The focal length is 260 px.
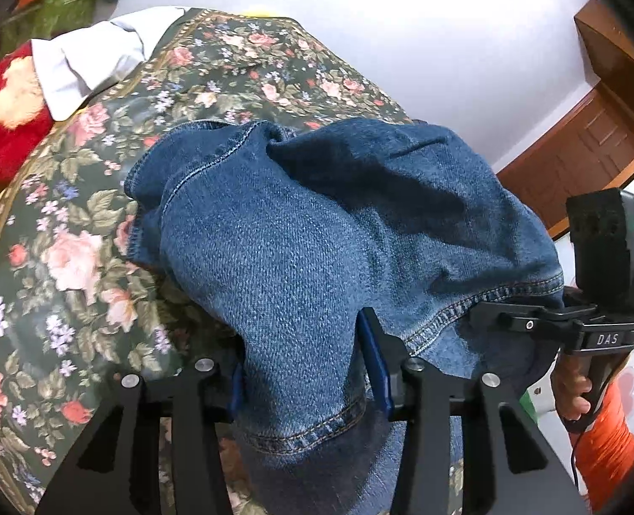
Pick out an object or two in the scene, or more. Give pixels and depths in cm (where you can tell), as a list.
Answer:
- floral bedspread [77,239]
- orange sleeve [610,434]
- blue denim garment [310,214]: 10.3 cm
- wooden door [585,146]
- white cloth [90,66]

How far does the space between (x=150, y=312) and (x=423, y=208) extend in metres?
0.224

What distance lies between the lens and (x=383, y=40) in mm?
994

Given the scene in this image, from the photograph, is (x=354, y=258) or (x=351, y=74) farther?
(x=351, y=74)

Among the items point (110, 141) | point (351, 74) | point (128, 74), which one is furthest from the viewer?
point (351, 74)

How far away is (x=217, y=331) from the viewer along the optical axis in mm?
236

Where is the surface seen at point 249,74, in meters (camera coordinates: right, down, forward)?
(-0.123, -0.337, 0.381)

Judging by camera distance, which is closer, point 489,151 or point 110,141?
point 110,141

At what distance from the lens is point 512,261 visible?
0.420 ft

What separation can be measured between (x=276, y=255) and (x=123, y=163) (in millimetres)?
238

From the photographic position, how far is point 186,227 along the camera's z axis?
0.094 meters

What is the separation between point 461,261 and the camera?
5.59 inches

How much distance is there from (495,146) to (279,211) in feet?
7.759

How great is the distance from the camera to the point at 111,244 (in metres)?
0.172

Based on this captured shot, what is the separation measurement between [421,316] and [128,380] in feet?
0.455

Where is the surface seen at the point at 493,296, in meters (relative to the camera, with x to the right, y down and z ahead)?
(0.117, 0.027, 0.142)

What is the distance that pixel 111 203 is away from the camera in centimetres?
18.2

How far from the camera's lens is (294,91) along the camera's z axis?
1.493ft
